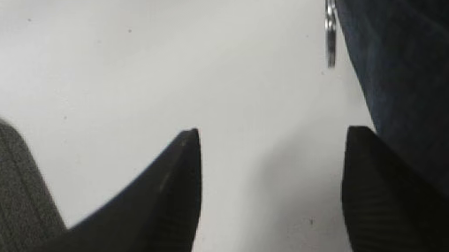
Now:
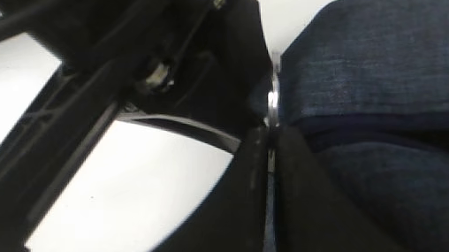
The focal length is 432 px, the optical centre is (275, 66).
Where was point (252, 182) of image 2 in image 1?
on the gripper
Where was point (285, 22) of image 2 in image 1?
out of view
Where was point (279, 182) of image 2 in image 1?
on the gripper
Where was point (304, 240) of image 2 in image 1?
on the gripper
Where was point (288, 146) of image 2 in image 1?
on the gripper
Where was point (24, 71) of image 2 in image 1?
out of view
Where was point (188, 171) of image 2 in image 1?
out of view
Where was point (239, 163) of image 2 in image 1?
on the gripper
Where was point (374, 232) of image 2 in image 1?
on the gripper
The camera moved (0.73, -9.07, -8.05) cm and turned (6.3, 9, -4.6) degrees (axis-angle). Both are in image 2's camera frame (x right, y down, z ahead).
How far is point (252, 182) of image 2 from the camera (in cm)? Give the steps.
Match in image 1: it moves with the camera, so can't triangulate
Estimated depth ≈ 8.8 cm
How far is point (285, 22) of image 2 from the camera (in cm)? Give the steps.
Match in image 1: out of view, so can't triangulate
Estimated depth ≈ 39.9 cm
